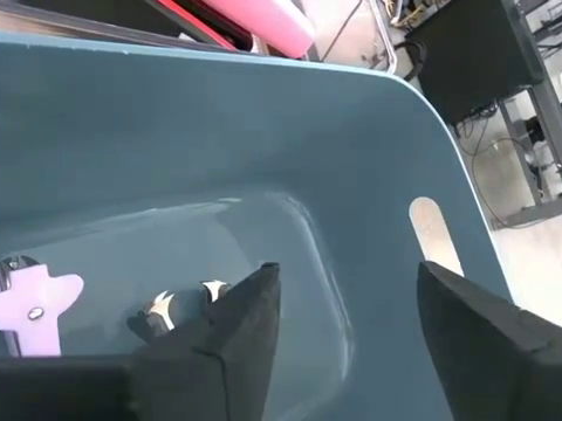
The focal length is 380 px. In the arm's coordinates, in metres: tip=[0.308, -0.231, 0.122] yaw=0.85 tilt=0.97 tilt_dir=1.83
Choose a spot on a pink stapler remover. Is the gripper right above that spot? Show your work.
Pink stapler remover: at (19, 303)
Where the gripper would land: (180, 321)
Gap right in the picture ≈ -0.072 m
Gap up in the picture ≈ -0.002 m
Picture right, in the arm's axes = (cos(yaw), sin(yaw)) = (cos(0.85), sin(0.85)) = (0.660, 0.751)
Picture up, in the arm's axes = (-sin(yaw), cos(yaw)) = (-0.751, 0.660)
Move = gap right * picture right + gap up * picture up = -0.072 * (0.660, 0.751) + (-0.002) * (-0.751, 0.660) = (-0.046, -0.055) m
Target = tip + move = (0.308, -0.231) + (-0.046, -0.055) = (0.262, -0.286) m
Length of the move = sqrt((-0.046)^2 + (-0.055)^2) = 0.072 m
Lined up (within 0.02 m)? 0.072 >= 0.02, so no
